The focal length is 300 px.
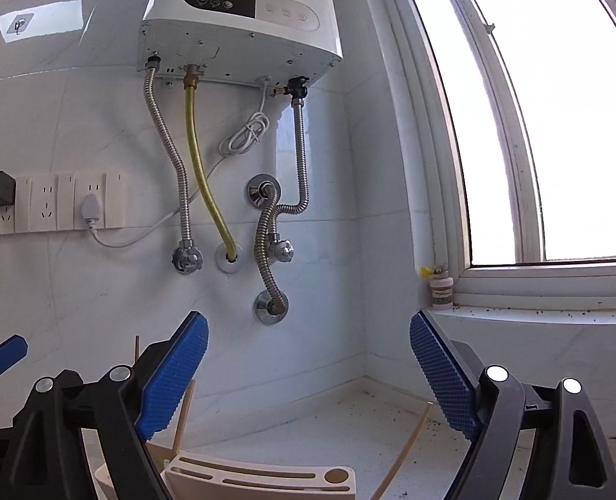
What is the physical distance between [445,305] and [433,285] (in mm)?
45

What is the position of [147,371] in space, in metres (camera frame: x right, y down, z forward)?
(-0.049, 0.038, 0.075)

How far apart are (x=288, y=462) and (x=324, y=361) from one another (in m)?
0.23

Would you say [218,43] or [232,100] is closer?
[218,43]

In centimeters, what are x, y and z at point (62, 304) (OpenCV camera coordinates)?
(-38.4, 9.2, 34.1)

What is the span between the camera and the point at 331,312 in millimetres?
598

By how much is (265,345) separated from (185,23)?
0.54 m

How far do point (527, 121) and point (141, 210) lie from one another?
694 mm

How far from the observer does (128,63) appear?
0.39m

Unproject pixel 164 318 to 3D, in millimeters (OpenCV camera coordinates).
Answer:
(-231, 113, 432)

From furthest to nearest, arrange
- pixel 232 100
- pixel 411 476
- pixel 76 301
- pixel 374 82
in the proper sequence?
pixel 374 82 → pixel 232 100 → pixel 76 301 → pixel 411 476

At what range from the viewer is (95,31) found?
339 mm

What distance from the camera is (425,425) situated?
0.45m

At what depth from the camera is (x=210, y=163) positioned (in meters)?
0.47

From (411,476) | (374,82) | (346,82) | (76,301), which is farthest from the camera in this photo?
(346,82)

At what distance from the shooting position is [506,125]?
16.60 inches

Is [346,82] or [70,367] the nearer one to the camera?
[70,367]

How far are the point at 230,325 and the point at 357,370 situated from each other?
319mm

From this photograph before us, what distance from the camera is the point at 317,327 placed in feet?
1.90

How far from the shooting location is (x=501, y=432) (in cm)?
4.9

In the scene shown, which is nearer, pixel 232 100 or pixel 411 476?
pixel 411 476

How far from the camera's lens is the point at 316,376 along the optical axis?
57.5 cm

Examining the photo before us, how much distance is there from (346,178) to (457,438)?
1.857ft
